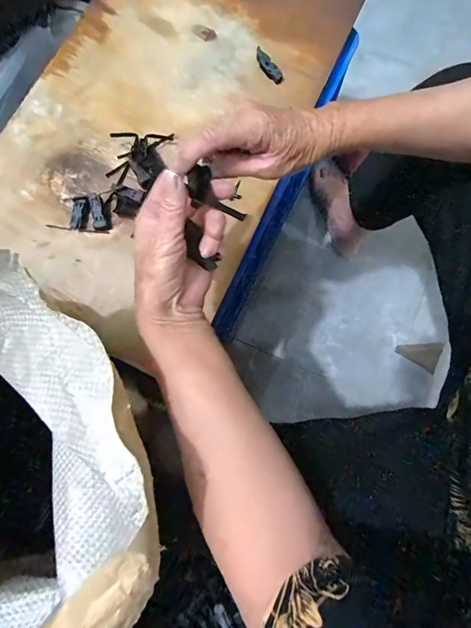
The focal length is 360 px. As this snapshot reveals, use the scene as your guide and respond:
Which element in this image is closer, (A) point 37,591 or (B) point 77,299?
(A) point 37,591

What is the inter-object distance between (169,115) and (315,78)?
0.726 feet

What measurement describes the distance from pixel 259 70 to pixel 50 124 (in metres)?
0.32

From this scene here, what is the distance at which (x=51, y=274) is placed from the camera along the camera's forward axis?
46.4cm

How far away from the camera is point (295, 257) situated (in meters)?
0.78

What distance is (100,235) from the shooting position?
1.531ft

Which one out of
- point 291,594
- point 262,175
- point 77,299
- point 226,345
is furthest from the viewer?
point 226,345

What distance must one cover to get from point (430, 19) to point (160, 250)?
3.506ft

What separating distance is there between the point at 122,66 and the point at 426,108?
0.44 meters

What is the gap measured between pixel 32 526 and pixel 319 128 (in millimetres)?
529

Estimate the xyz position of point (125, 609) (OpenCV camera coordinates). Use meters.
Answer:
(-0.059, 0.154, 0.212)

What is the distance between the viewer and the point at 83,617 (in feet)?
0.68

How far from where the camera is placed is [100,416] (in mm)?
249

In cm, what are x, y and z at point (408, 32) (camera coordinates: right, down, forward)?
(44.0, -71.5, 81.8)

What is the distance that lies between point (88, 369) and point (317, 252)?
620mm

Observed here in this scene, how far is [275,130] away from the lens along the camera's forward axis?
0.911ft

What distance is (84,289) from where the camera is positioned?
46.2cm

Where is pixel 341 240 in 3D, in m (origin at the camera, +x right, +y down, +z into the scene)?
(0.232, -0.165, 0.769)

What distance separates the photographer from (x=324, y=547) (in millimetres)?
265

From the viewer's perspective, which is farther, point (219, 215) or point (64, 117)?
point (64, 117)

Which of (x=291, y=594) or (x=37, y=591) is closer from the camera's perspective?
(x=291, y=594)

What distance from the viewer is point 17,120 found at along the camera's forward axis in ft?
1.62

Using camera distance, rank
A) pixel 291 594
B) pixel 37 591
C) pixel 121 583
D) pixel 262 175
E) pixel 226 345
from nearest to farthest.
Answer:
pixel 121 583
pixel 291 594
pixel 262 175
pixel 37 591
pixel 226 345
